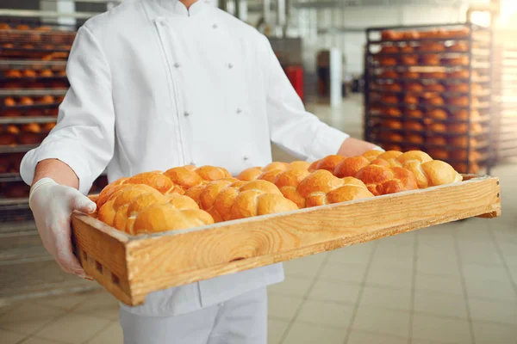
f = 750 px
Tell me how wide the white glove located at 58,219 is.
about 0.10 metres

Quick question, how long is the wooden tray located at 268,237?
about 0.67 metres

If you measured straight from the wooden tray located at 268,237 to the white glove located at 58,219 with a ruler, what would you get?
about 0.36 metres

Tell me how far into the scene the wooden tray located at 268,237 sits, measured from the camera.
about 1.18 metres

